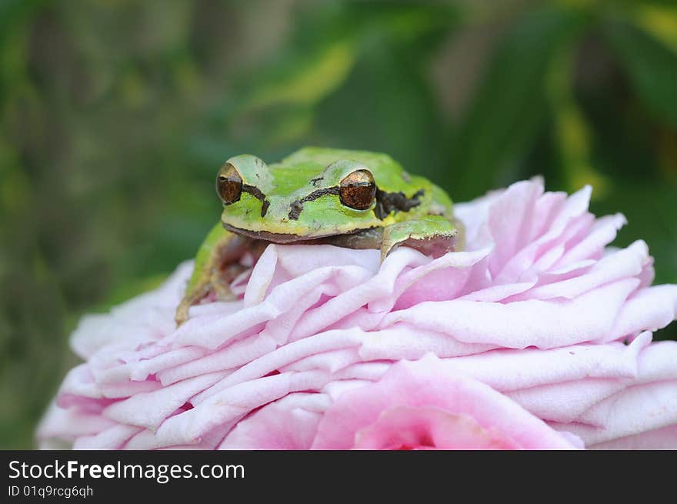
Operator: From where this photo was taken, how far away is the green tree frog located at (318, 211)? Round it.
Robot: 14 cm.
